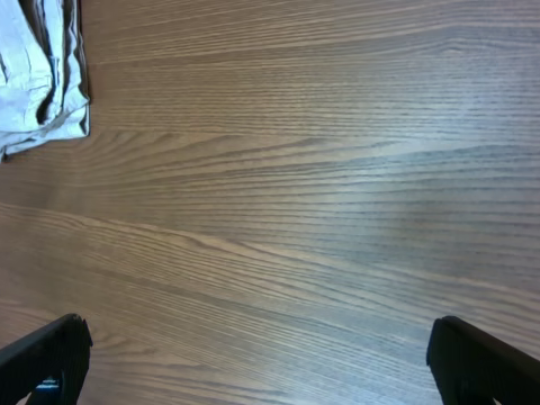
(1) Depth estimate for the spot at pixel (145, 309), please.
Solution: 480 mm
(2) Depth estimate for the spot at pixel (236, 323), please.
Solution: 428 mm
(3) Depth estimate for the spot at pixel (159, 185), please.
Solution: 459 mm
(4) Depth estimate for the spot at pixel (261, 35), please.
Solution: 392 mm
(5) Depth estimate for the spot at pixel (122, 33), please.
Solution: 465 mm
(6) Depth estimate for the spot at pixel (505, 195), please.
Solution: 318 mm
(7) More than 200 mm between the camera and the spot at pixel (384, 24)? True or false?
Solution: true
